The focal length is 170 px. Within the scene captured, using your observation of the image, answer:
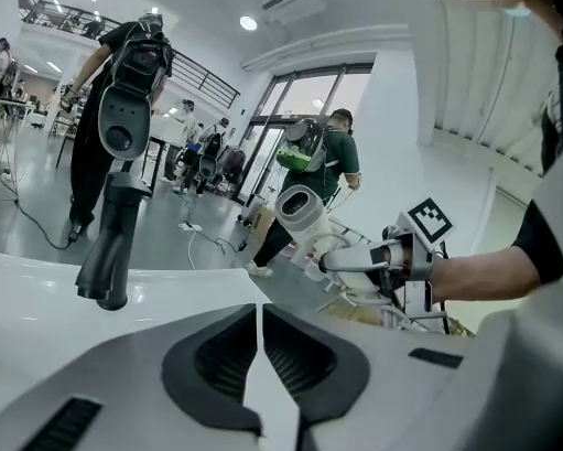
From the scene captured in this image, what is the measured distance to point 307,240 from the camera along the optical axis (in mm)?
257

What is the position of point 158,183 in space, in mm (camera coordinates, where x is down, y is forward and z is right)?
(-740, 2368, -2120)

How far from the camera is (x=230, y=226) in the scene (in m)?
2.27

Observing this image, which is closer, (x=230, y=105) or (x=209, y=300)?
(x=209, y=300)

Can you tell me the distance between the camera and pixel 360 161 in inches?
96.93

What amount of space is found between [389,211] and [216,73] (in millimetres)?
6209

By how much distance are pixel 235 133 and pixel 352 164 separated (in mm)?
4694

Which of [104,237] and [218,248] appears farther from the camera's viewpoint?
[218,248]

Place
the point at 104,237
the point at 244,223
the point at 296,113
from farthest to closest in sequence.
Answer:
the point at 296,113, the point at 244,223, the point at 104,237

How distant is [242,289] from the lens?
354 mm

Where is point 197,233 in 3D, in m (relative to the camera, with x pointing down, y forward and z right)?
(0.080, 1.547, -0.843)

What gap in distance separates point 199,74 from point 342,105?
4.43 meters

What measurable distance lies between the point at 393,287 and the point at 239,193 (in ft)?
14.82

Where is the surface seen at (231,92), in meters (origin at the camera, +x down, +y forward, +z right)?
(-4.616, 4.631, -1.568)

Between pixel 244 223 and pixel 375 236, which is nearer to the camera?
pixel 375 236

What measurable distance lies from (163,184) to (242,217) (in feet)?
5.22

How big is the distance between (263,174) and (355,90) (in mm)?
2852

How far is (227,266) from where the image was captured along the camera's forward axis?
1.30 metres

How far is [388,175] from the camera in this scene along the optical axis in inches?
88.03

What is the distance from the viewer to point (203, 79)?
3.88 metres

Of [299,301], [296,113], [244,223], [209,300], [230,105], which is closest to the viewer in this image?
[209,300]

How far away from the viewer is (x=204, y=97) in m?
4.13

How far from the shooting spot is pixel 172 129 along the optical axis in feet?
4.95
